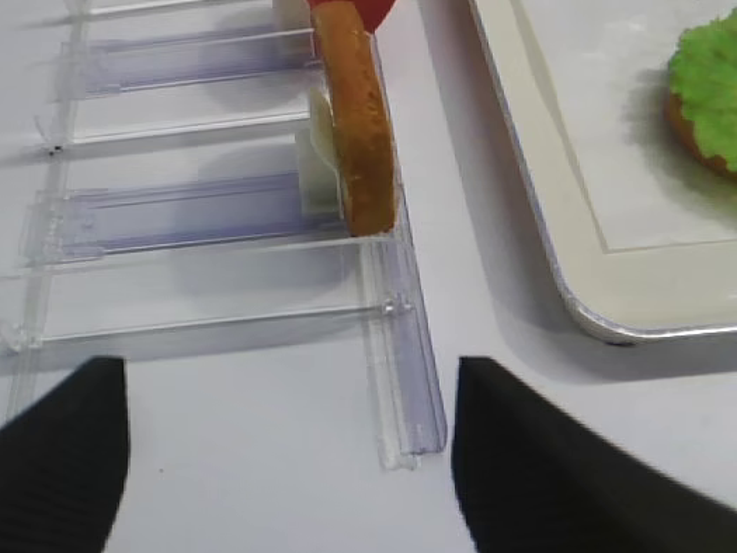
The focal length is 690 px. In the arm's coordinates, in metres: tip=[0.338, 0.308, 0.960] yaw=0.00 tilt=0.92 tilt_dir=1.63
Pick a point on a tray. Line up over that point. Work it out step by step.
Tray: at (670, 288)
Spot straight below the gripper: (324, 542)
Offset right in the picture ≈ 0.150 m
Offset up in the picture ≈ 0.097 m
Picture right, in the arm's axes = (cos(yaw), sin(yaw)) = (cos(0.00), sin(0.00)) = (1.000, 0.000)
Picture up, in the arm's axes = (-sin(yaw), cos(yaw)) = (0.000, 1.000)
Move = offset right × picture right + offset up × picture up = 0.150 × (1.000, 0.000) + 0.097 × (0.000, 1.000) = (0.150, 0.097) m
New position = tip + move = (0.338, 0.308) + (0.150, 0.097) = (0.488, 0.405) m
Distance to move = √(0.150² + 0.097²) = 0.179 m
Already lined up (within 0.02 m)? 0.179 ≥ 0.02, so no
